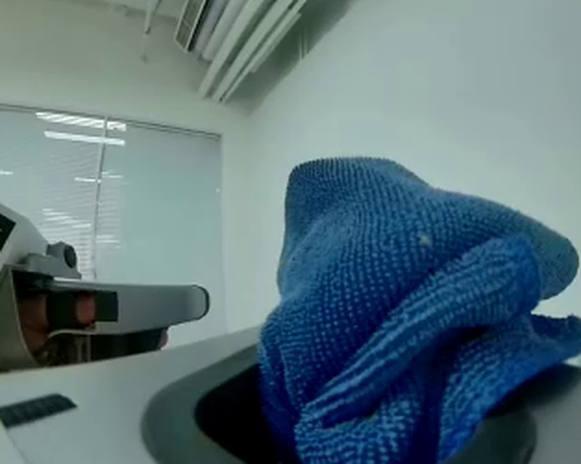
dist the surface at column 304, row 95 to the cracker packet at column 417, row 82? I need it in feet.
cracker packet not found
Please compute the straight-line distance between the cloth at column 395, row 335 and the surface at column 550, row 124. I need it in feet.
roughly 3.4 feet
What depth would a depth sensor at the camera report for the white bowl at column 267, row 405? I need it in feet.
not in frame
